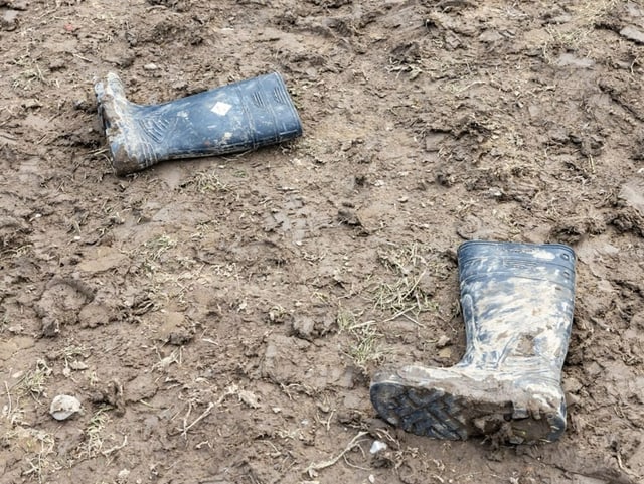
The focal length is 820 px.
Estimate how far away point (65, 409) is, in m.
2.174
